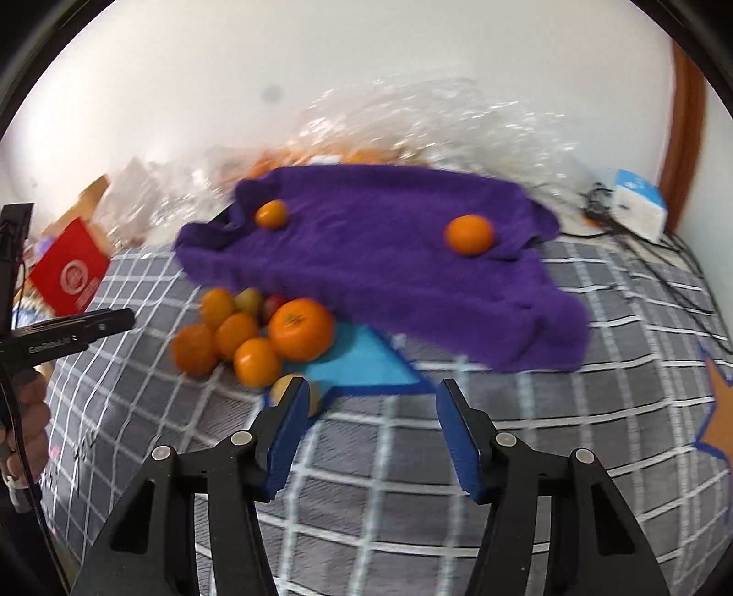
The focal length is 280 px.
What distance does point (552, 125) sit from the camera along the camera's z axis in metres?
0.260

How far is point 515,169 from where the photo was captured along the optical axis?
0.328 meters

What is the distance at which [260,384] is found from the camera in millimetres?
168

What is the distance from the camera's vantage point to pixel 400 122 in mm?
353

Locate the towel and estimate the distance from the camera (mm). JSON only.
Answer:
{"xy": [389, 256], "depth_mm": 246}

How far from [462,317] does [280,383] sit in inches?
4.69

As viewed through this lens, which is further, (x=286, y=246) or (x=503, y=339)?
(x=286, y=246)

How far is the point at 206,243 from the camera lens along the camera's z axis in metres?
0.264

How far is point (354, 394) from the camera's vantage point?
0.171m

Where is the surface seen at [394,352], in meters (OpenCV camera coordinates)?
(0.015, 0.027, 0.188)

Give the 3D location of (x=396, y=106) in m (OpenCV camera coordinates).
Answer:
(0.037, -0.311, 0.343)

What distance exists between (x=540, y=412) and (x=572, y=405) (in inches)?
1.02

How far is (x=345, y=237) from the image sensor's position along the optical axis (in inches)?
10.71

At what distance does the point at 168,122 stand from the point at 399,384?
2.408 feet

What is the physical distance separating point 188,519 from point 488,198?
343 millimetres

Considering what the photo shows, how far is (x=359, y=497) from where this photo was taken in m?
0.127

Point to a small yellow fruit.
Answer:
[282,388]

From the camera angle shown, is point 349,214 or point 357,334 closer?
point 357,334
